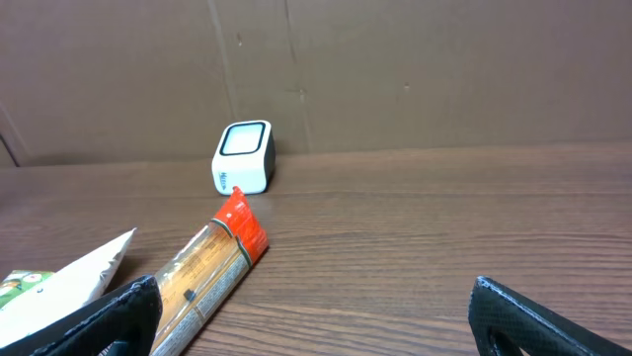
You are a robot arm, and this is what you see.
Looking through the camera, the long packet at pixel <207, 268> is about 31 centimetres away.
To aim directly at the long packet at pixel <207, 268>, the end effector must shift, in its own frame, down.
